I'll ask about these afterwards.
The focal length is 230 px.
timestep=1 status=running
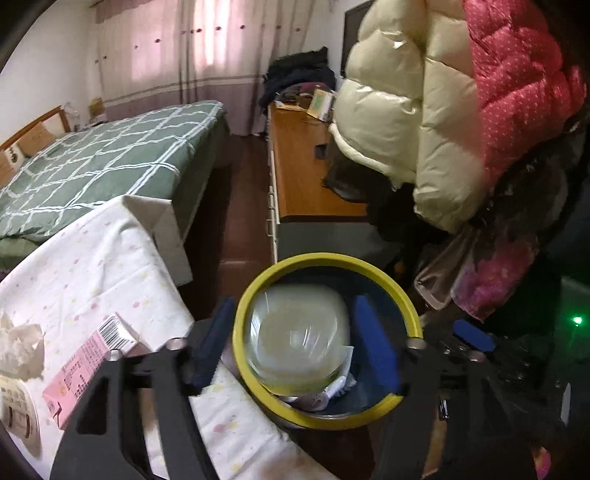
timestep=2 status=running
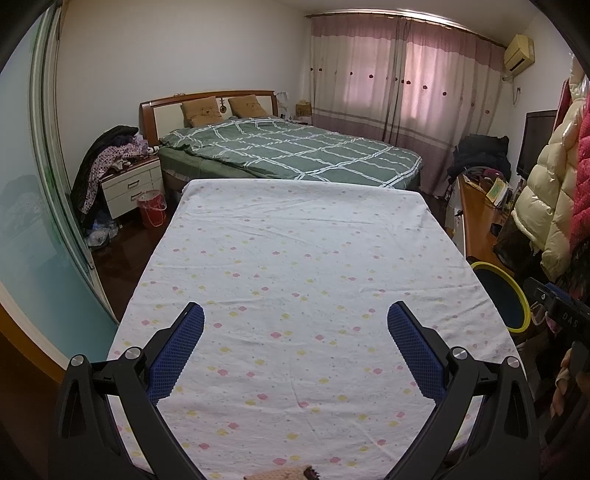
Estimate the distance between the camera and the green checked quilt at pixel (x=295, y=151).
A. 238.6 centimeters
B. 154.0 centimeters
B.
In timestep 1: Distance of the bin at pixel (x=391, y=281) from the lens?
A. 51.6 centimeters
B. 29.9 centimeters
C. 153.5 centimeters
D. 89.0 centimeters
B.
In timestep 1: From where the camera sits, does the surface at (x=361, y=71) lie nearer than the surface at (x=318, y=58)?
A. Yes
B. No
A.
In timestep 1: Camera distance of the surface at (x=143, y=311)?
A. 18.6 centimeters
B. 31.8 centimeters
A.
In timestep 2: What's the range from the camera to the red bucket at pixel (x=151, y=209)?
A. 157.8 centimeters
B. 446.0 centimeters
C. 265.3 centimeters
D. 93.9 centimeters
A.
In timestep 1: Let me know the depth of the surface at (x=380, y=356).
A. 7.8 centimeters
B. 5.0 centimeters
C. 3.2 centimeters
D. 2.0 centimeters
A.
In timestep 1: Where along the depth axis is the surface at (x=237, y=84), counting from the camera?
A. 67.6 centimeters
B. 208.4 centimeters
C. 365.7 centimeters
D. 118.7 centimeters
B.
